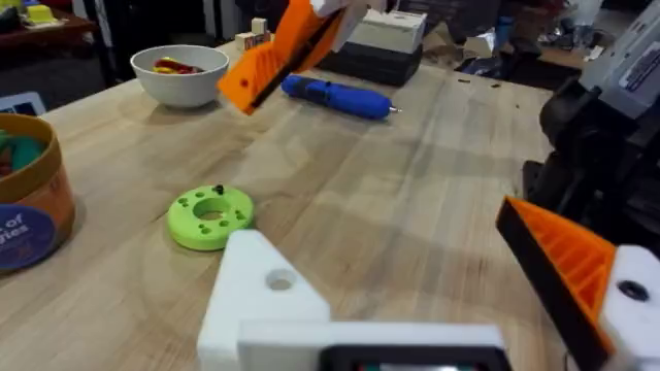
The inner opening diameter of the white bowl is 14.1 cm.
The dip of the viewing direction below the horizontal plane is 36 deg.
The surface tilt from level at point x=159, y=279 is 0 deg.
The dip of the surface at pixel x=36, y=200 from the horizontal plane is 87 deg.
